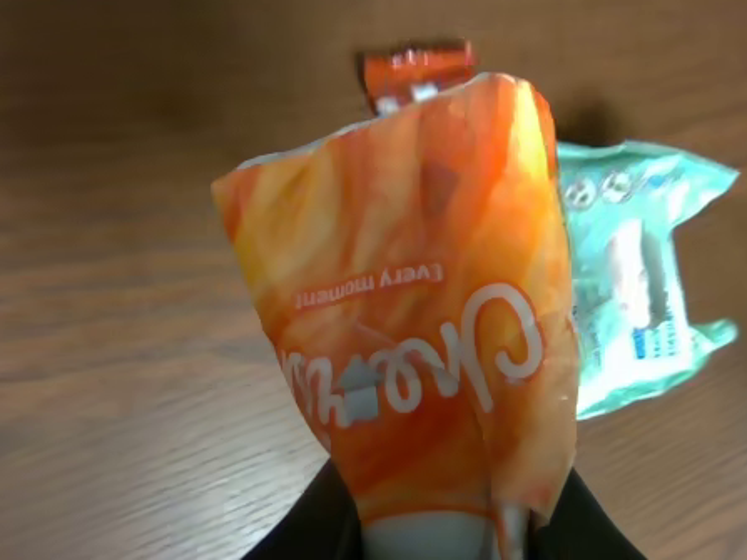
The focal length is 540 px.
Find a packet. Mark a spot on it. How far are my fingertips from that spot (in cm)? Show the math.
Where the fingertips would meet: pixel (436, 452), depth ≈ 9.5 cm
Packet: pixel (395, 223), depth ≈ 7.1 cm
Forward = object depth - fingertip depth = 7.1 - 9.5 = -2.4 cm
Right of the fingertips ≈ -0.5 cm
Down from the fingertips ≈ -3.9 cm
Straight-line distance = √(forward² + right² + down²) = √((-2.4)² + (-0.5)² + (-3.9)²) = 4.6 cm
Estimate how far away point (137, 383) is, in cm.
18.6
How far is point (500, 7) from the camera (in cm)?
24.5
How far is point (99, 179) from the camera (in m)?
0.181
